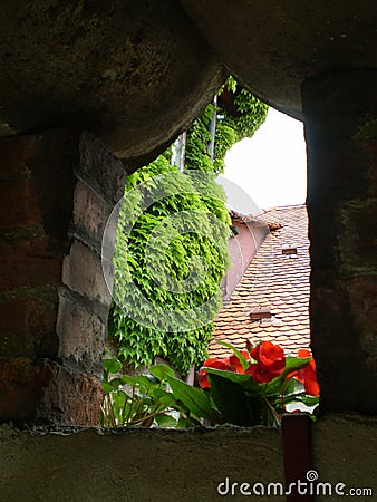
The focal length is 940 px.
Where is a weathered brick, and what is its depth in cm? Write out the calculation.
Position in the image: (80, 336)
Edge pixels: (63, 296), (98, 375)
Span in pixels = sqrt((98 - 63)^2 + (375 - 296)^2) = 86 px
True span ≈ 15.0 cm
Depth = focal length * true span / span in pixels = 940 * 15.0 / 86 = 164.0 cm
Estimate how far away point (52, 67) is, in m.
1.58
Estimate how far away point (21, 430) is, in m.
1.56
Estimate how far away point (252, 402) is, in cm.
158.0
